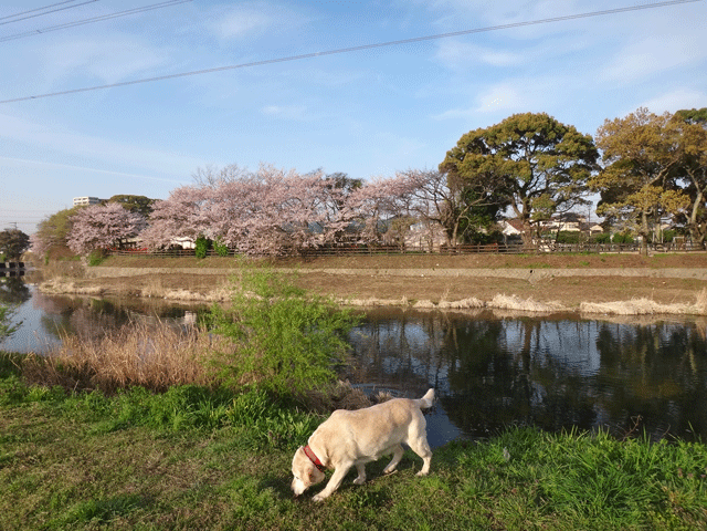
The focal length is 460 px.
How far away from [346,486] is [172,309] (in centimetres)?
2559

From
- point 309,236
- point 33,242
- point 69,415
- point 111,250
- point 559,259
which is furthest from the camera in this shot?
point 33,242

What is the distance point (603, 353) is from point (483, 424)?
8.69m

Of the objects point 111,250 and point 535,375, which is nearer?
point 535,375

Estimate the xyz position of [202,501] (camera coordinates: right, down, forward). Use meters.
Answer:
(-1.43, 2.24, 4.36)

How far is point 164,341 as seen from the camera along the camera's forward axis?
395 inches

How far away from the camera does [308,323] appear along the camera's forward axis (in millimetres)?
8461

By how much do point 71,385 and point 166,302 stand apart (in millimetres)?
23477

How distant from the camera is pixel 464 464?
5418mm

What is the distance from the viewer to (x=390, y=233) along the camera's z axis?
4103 centimetres

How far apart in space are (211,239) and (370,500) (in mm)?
45779

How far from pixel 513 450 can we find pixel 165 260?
43634 millimetres

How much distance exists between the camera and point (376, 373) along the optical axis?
13.8 m

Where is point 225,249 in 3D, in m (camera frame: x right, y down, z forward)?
(-12.11, -1.52, 43.66)

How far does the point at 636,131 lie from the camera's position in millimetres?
30766

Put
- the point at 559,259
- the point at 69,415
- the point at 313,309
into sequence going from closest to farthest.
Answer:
the point at 69,415 < the point at 313,309 < the point at 559,259

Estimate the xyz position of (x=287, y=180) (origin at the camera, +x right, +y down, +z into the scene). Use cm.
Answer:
(-622, -799, 4350)

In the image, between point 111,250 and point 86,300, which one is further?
point 111,250

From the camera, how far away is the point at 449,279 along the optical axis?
31141 mm

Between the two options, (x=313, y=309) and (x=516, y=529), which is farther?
(x=313, y=309)

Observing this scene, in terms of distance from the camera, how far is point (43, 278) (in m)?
50.7

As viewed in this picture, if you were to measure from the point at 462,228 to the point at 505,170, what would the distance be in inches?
249

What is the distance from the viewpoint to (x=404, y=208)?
40094 millimetres
